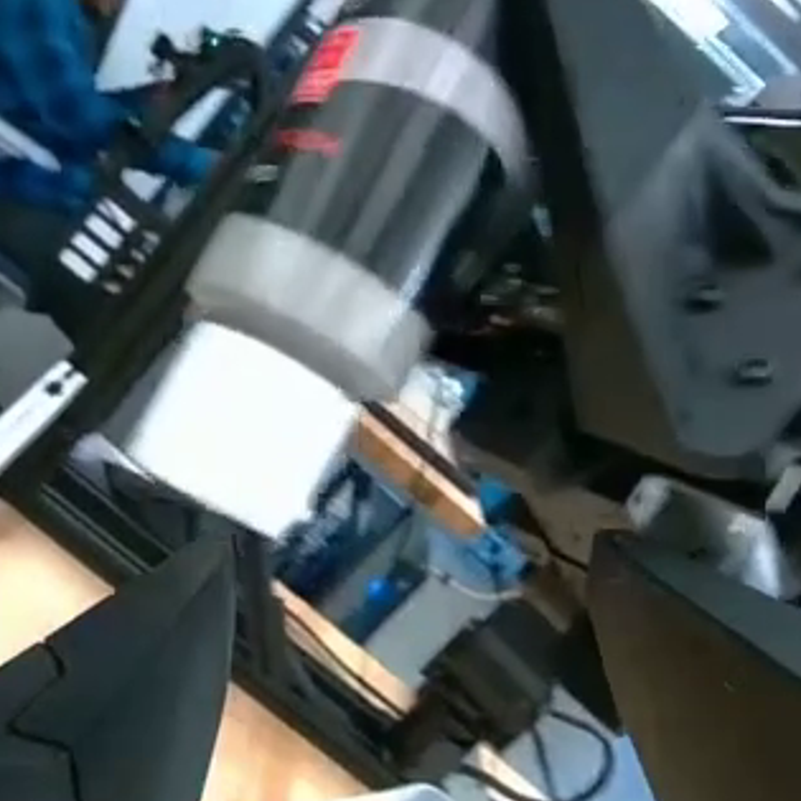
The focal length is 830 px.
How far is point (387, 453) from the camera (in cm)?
160.6
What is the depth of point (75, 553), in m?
0.575
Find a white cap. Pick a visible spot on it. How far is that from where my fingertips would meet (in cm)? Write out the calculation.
Where the fingertips would meet: at (435, 577), depth ≈ 10.9 cm
White cap: at (242, 428), depth ≈ 10.7 cm
Forward = object depth - fingertip depth = 10.7 - 10.9 = -0.2 cm
Right of the fingertips ≈ -2.5 cm
Down from the fingertips ≈ -2.0 cm
Distance = sqrt(forward^2 + right^2 + down^2) = sqrt((-0.2)^2 + (-2.5)^2 + (-2.0)^2) = 3.2 cm
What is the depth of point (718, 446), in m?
0.125
